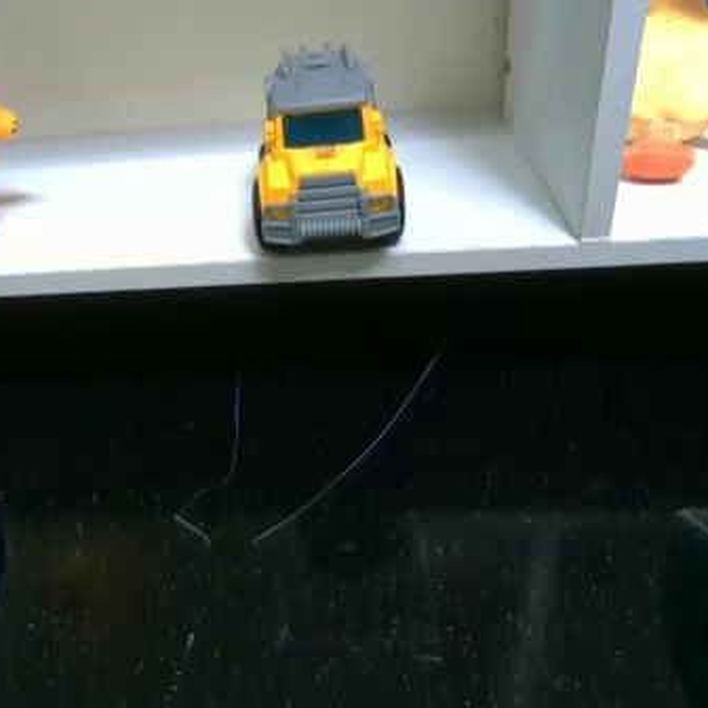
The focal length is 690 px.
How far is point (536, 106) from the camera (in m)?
0.341
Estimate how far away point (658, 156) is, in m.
0.315
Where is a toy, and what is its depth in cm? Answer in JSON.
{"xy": [327, 194], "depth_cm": 26.6}
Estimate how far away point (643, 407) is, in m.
0.332
